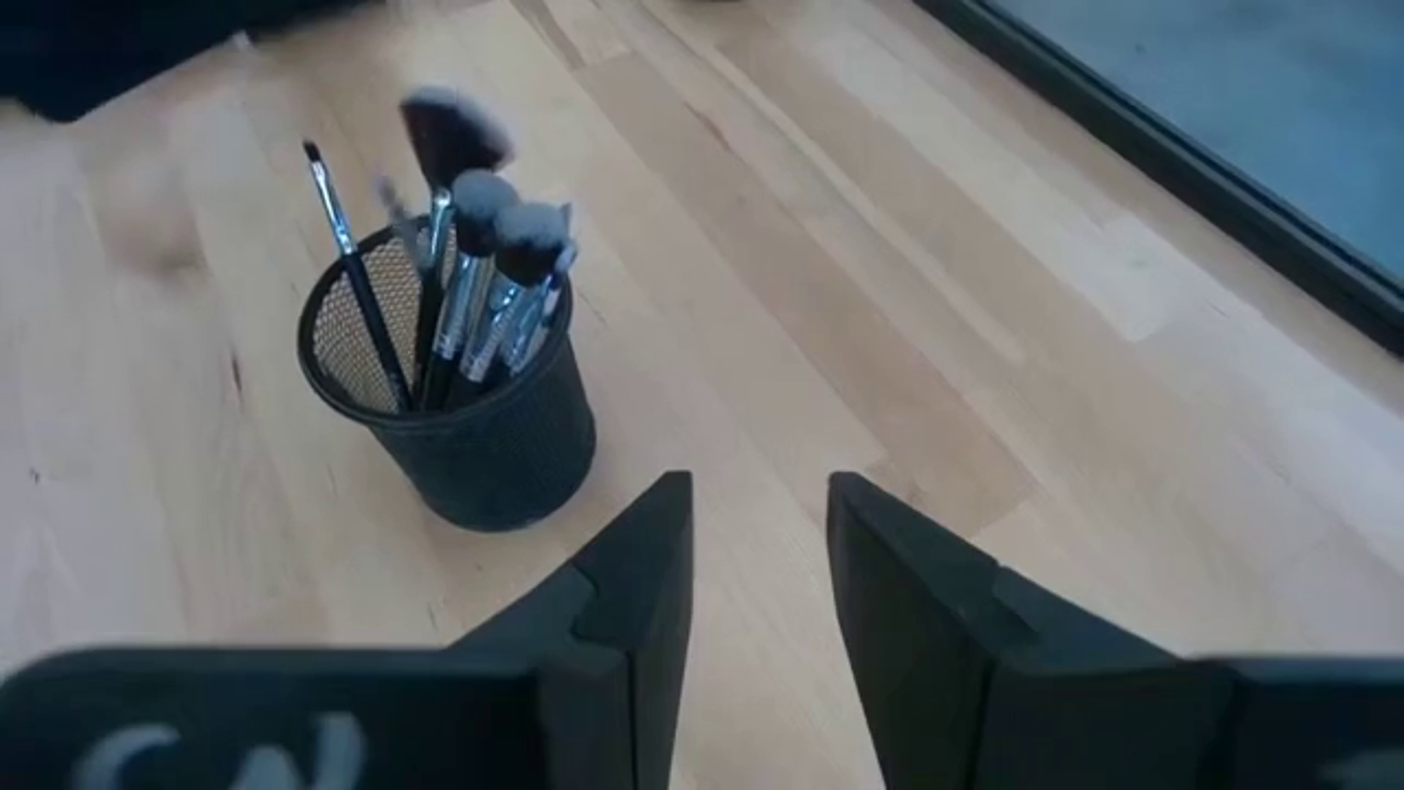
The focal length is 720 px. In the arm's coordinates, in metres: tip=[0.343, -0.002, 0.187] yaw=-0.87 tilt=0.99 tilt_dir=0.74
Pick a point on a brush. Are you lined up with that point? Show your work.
Brush: pixel (354, 264)
Going straight down, the gripper lands at: (761, 749)
Gap right in the picture ≈ -0.139 m
Gap up in the picture ≈ 0.137 m
Picture right, in the arm's axes = (cos(yaw), sin(yaw)) = (cos(-0.87), sin(-0.87)) = (0.645, -0.764)
Picture up, in the arm's axes = (-sin(yaw), cos(yaw)) = (0.764, 0.645)
Move = gap right × picture right + gap up × picture up = -0.139 × (0.645, -0.764) + 0.137 × (0.764, 0.645) = (0.015, 0.195) m
Target = tip + move = (0.343, -0.002) + (0.015, 0.195) = (0.358, 0.193) m
Distance to move = √(0.015² + 0.195²) = 0.196 m
Lined up (within 0.02 m)? 0.196 ≥ 0.02, so no
